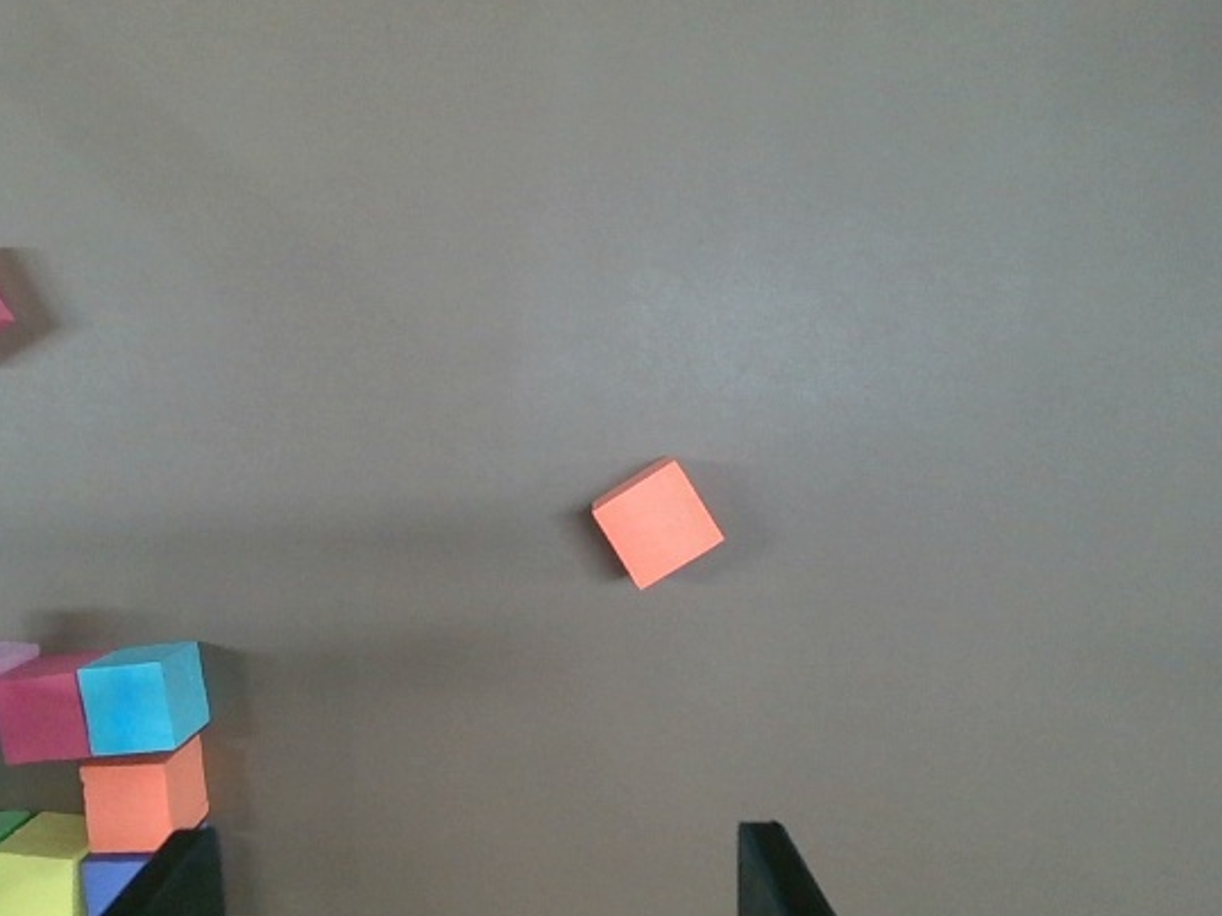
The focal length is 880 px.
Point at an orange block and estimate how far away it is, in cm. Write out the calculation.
Position in the image: (654, 515)
Opposite edges: (630, 480), (683, 565)
Size in pixels = sqrt((683 - 630)^2 + (565 - 480)^2) = 100 px
Real size: about 6.3 cm
Distance from the camera = focal length * real size / size in pixels = 880 * 6.3 / 100 = 55.4 cm
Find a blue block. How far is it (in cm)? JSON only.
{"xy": [143, 694], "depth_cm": 57.9}
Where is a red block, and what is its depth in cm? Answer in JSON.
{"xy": [32, 697], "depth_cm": 57.7}
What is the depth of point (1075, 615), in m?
0.60
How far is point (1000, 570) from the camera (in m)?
0.60
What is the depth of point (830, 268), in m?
0.58
